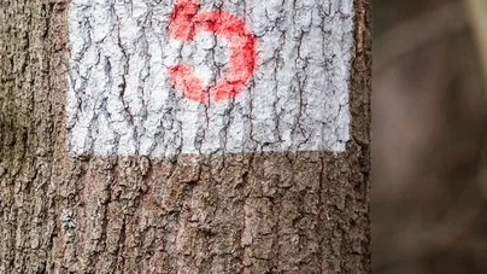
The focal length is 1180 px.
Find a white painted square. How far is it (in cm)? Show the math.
Position in the image: (144, 45)
Opposite edges: (69, 42), (351, 28)
Size in pixels = √((351 - 69)² + (42 - 28)²) = 282 px
Actual size ≈ 21.3 cm
Depth = focal length · actual size / size in pixels = 1180 · 21.3 / 282 = 89.1 cm
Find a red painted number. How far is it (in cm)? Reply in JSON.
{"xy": [213, 24], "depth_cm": 88.5}
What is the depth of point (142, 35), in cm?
88.5
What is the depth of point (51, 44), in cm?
91.6
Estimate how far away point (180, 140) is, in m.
0.88
